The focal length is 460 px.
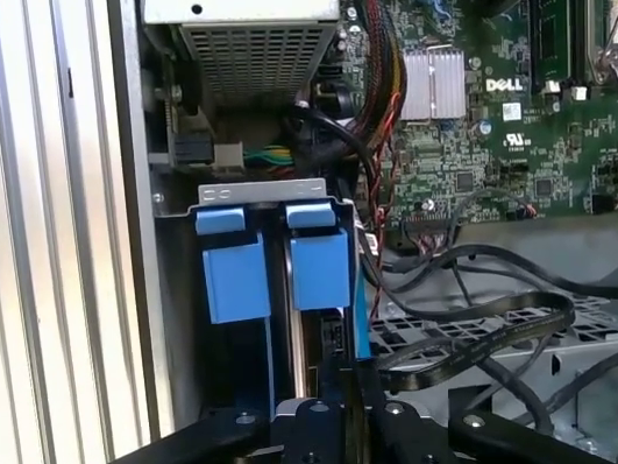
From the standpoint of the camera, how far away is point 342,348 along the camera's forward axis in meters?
0.17

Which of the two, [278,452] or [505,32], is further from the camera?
[505,32]

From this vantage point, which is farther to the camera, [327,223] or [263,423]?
[327,223]

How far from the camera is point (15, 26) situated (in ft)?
0.95

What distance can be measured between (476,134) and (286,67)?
162 millimetres

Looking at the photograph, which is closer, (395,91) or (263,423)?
(263,423)

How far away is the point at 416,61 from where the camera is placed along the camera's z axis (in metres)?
0.29

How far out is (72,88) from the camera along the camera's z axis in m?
0.30

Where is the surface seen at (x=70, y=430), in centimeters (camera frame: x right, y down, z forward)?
(-16.3, 13.6, 31.0)

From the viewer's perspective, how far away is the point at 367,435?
105 millimetres

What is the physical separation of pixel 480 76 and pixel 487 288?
0.15m

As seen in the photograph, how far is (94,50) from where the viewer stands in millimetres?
299

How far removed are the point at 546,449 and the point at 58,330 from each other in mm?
307

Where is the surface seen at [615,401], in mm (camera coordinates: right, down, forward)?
(146, 81, 217)

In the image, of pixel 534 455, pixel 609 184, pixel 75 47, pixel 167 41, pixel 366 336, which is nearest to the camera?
pixel 534 455

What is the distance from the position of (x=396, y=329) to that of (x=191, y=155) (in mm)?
172

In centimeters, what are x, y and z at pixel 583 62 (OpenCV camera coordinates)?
(18.3, -11.3, 30.5)

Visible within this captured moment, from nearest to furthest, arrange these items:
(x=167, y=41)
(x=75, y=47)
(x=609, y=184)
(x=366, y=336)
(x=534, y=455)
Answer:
(x=534, y=455) → (x=167, y=41) → (x=366, y=336) → (x=75, y=47) → (x=609, y=184)

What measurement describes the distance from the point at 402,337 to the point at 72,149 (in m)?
0.24

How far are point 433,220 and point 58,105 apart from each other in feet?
0.84

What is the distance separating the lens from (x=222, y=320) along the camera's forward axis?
16.0 centimetres

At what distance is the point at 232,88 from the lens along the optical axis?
8.96 inches

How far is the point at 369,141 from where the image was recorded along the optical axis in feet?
0.79
